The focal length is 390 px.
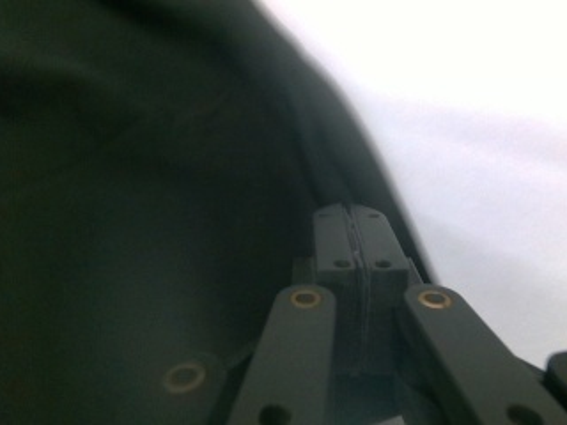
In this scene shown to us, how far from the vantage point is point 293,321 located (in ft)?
0.216

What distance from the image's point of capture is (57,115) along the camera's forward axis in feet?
0.628

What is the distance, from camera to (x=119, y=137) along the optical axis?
0.189m

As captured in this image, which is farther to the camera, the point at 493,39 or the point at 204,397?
the point at 493,39

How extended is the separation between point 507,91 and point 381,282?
0.416 ft

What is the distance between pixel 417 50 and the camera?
173 mm

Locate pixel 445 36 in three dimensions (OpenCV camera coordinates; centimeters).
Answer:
(7.5, -8.2, 17.3)

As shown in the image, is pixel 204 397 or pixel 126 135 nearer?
pixel 204 397

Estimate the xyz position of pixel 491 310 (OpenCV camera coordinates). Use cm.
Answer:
(7.6, 3.6, 13.4)

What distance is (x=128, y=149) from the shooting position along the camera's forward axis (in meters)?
0.188

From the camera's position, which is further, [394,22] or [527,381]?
[394,22]

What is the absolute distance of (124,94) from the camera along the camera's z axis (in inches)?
7.55

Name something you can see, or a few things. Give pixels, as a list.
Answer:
- black cloth (116, 220)

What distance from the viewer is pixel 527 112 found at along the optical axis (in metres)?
0.152

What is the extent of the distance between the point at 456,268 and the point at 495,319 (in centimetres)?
2.2

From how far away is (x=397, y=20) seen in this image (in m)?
0.181

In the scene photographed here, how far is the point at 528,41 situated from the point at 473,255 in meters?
0.103

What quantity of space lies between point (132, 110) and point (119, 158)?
0.024m
